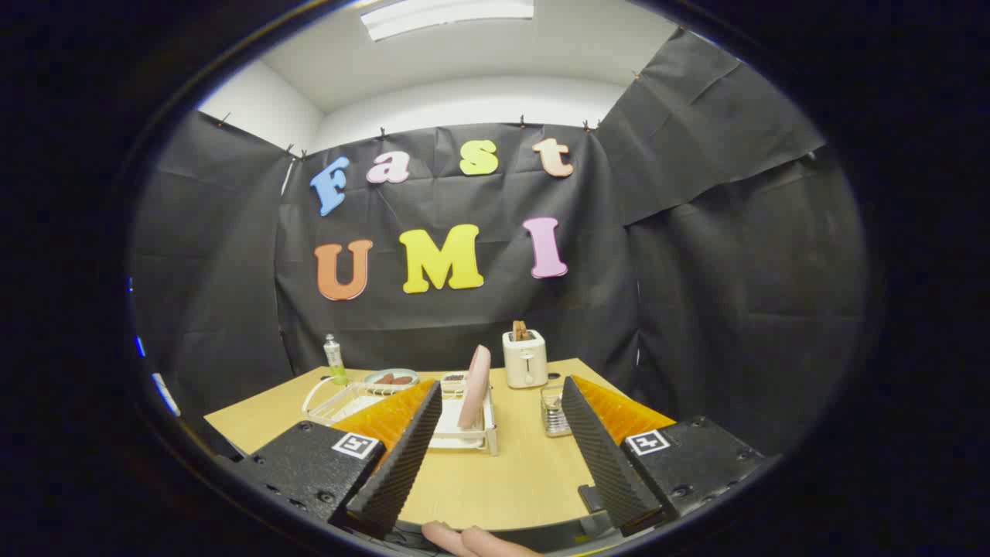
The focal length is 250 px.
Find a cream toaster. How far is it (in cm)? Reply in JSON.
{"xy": [524, 360], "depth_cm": 69.1}
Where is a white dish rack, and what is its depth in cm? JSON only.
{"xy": [465, 433], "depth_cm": 35.0}
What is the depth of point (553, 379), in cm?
72.4
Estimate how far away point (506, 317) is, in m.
1.041
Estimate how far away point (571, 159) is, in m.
1.118
